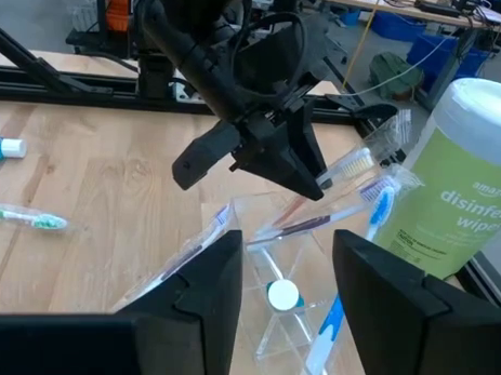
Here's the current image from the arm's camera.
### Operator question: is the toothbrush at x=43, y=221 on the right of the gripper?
No

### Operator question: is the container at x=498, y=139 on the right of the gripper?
Yes

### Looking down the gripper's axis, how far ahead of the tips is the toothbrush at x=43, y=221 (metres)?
About 0.223 m along the axis.

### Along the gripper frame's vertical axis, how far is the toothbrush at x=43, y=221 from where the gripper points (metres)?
You'd move 0.105 m down.

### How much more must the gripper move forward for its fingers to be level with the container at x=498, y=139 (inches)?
I'd say 6.4 in.

